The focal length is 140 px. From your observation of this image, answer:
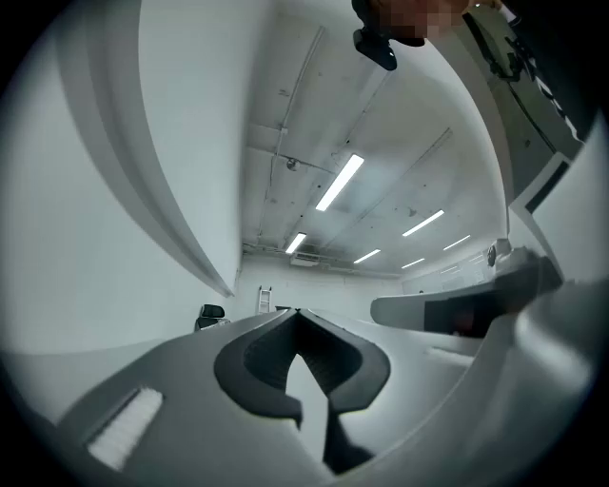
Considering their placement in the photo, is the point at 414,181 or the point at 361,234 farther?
the point at 361,234

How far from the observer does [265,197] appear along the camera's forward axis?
8.833 ft

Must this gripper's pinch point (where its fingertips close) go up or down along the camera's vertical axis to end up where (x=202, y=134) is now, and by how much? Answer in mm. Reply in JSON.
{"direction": "up", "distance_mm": 654}

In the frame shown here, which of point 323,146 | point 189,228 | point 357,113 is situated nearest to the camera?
point 189,228

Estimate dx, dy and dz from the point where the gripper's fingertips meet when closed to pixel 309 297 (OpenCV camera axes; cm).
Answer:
(27.2, 189.4, 463.4)

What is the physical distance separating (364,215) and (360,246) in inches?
66.36

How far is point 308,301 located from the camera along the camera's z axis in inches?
183.30

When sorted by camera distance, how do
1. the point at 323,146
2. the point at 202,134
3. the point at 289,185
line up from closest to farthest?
the point at 202,134, the point at 323,146, the point at 289,185

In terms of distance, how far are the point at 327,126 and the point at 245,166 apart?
1.39m

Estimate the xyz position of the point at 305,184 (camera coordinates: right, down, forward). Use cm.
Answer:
(8.1, -106.0, 256.6)

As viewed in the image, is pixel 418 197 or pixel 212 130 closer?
pixel 212 130

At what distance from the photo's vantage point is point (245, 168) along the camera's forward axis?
2.11 metres

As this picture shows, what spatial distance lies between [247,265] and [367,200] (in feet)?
13.25

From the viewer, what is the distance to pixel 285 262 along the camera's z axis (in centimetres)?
509.0

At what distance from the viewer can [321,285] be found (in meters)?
5.08

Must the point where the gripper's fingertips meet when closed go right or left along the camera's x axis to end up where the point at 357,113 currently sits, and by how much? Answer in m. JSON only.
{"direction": "right", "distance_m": 0.726}

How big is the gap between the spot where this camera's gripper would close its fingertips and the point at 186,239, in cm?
114.8

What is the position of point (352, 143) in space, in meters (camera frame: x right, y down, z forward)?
(0.771, -1.483, 1.863)

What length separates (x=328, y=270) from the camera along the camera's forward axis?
18.002 feet

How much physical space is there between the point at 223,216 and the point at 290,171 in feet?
4.59

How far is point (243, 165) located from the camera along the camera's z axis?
1948 mm

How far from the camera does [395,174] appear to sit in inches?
89.89

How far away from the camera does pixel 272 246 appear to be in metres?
4.56

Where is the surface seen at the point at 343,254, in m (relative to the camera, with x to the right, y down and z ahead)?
(1.525, 0.502, 5.152)

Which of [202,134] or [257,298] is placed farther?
[257,298]

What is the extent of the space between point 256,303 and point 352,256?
3791 millimetres

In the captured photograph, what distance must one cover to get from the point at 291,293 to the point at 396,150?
183.04 inches
